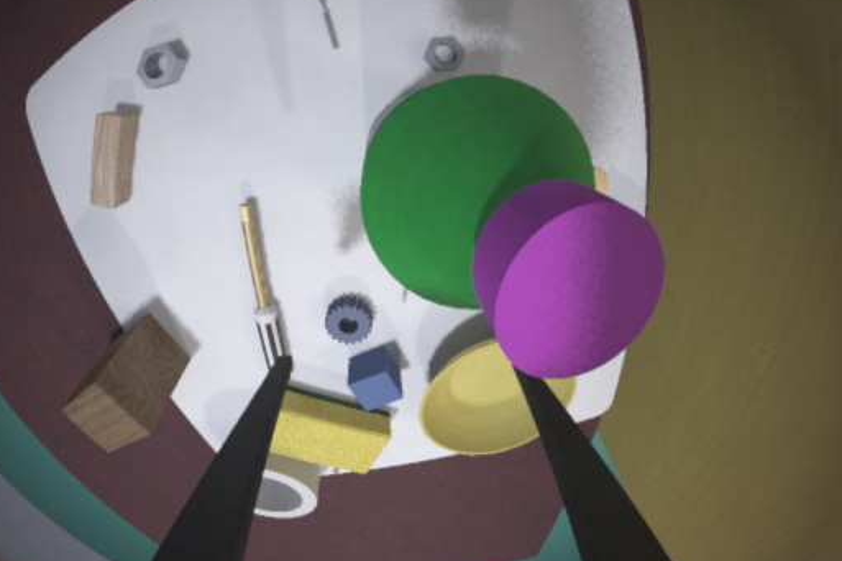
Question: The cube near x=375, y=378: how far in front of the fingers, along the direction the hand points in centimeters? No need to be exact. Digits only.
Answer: 6

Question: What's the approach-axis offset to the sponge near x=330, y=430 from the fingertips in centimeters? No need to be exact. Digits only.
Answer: 6

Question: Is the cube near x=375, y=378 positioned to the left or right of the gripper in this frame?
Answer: left

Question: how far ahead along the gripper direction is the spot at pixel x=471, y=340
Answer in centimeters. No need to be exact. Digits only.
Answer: 9

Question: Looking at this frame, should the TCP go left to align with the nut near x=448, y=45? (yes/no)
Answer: No.

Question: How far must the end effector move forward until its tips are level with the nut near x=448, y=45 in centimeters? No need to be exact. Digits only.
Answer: 8

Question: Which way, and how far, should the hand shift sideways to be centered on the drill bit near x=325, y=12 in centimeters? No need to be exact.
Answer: left 4

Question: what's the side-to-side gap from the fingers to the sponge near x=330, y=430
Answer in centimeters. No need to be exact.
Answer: left 5

